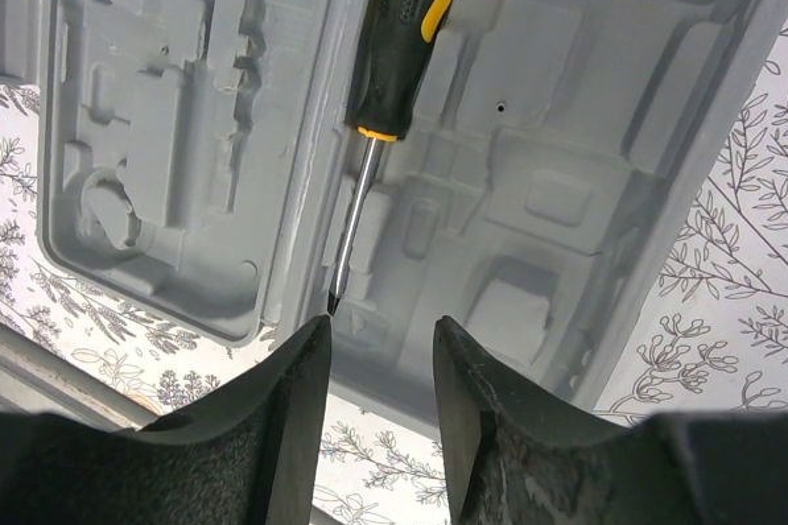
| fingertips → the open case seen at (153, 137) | 13.3 centimeters |
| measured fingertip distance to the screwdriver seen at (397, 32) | 9.3 centimeters |
